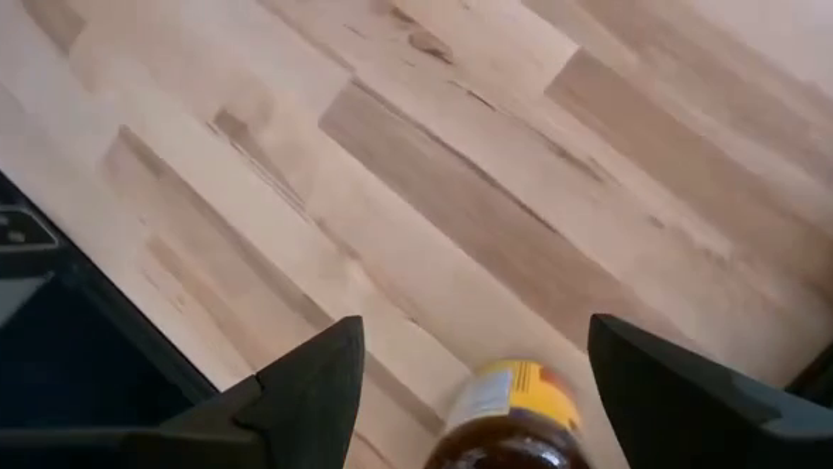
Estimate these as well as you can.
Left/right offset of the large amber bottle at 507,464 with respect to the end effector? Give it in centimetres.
1.4 centimetres right
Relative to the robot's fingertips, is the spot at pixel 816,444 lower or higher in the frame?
lower
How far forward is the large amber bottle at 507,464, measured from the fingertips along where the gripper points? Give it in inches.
1.3 inches
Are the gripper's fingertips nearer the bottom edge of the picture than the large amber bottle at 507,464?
no
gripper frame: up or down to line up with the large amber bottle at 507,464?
down
